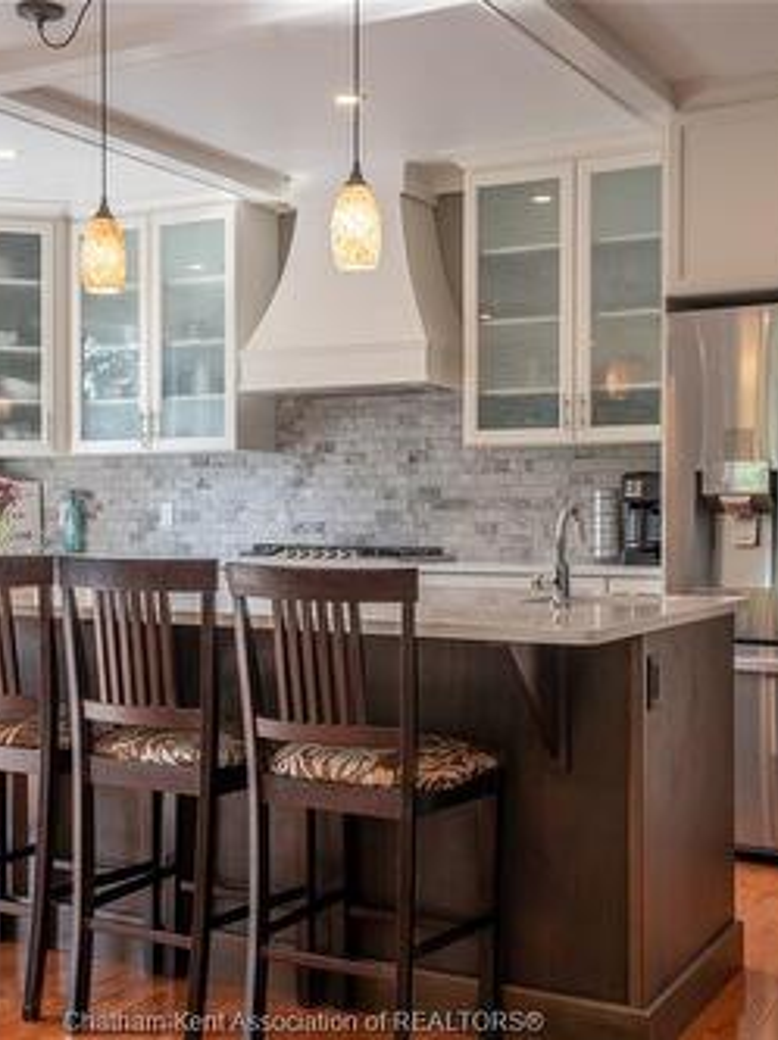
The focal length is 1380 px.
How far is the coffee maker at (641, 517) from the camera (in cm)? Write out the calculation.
Edges: (640, 470), (642, 564)
Physical size ~ 35.3 cm
Size in pixels = sqrt((642 - 640)**2 + (564 - 470)**2) = 94 px
Distance from the camera = focal length * physical size / size in pixels = 1380 * 35.3 / 94 = 518.2 cm
